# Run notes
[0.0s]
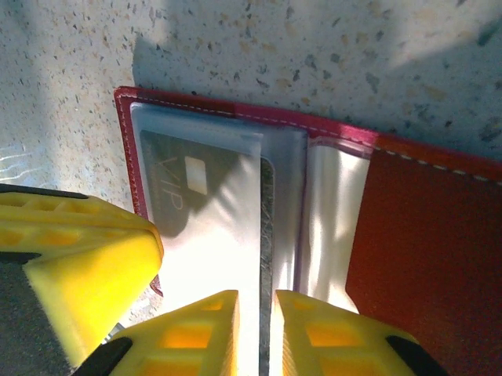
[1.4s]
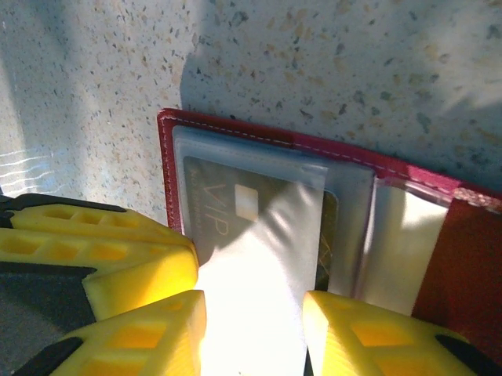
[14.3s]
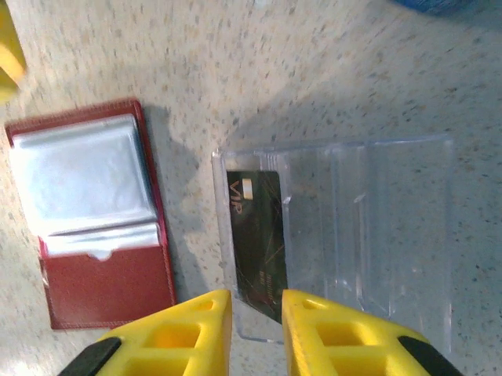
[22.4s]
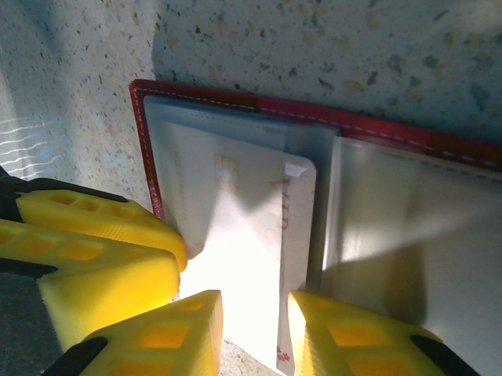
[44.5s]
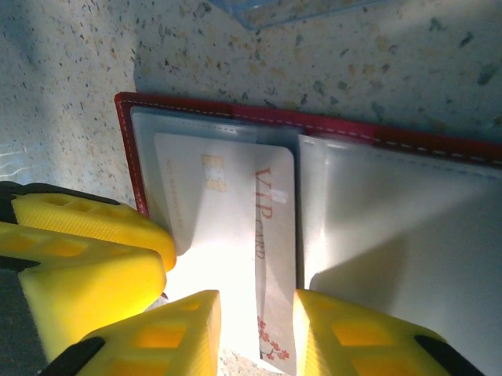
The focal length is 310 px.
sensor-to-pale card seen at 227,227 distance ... 10.4 centimeters
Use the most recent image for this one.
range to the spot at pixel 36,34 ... 15.5 centimeters
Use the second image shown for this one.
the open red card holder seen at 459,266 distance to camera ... 6.5 centimeters
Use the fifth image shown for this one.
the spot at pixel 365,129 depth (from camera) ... 6.9 centimeters
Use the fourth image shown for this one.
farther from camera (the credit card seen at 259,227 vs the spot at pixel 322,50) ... The credit card seen at 259,227
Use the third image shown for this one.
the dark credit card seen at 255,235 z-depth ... 17.1 centimeters
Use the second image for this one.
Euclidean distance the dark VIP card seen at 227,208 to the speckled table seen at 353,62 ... 6.4 centimeters
